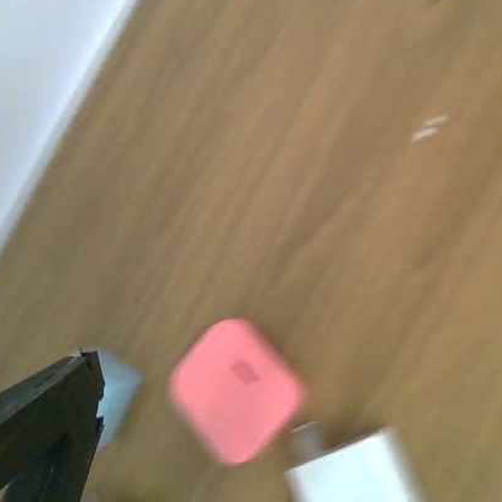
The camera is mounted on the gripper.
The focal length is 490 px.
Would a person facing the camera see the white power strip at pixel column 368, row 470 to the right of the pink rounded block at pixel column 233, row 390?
no
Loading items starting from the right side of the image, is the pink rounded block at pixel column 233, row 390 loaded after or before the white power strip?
after
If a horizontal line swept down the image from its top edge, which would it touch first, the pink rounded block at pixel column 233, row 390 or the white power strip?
the pink rounded block
